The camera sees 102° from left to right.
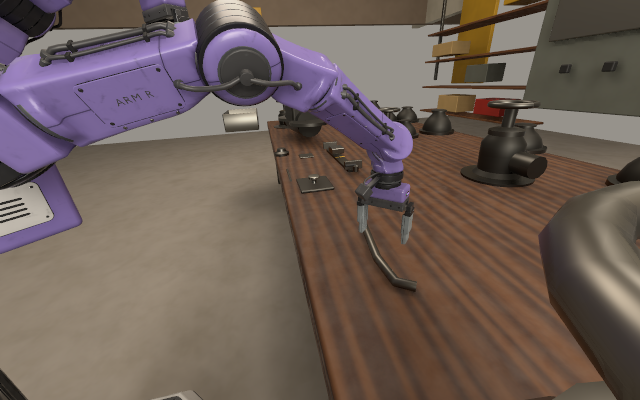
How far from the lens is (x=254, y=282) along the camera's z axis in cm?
185.3

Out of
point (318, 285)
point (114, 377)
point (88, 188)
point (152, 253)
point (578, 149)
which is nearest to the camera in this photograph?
point (318, 285)

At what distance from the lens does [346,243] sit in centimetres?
76.2

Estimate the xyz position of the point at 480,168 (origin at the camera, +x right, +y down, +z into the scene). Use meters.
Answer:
(0.736, -0.145, 1.183)

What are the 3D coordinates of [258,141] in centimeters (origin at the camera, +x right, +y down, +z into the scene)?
(-154.4, -146.9, 647.7)

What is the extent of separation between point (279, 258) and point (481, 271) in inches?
65.46

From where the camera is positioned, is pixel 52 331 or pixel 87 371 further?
pixel 52 331

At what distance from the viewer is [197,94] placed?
297 millimetres

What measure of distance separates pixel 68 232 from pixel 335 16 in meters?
6.975

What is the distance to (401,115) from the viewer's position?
2.731m

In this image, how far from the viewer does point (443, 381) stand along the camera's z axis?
0.406m

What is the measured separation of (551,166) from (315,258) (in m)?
1.343

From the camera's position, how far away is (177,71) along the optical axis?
0.272 m

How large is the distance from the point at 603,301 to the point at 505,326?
1.749 feet

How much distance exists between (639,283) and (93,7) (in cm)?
842.3

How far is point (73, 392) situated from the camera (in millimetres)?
1227

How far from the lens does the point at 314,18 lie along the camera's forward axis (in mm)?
6446

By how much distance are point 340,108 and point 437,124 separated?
6.514ft

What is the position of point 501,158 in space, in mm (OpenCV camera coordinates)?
(771, -176, 1096)

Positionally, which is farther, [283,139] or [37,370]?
[283,139]

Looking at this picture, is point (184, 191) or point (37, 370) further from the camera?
point (184, 191)

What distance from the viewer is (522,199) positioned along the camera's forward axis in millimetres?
969

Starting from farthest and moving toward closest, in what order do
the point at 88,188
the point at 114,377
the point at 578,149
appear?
the point at 578,149 > the point at 88,188 > the point at 114,377
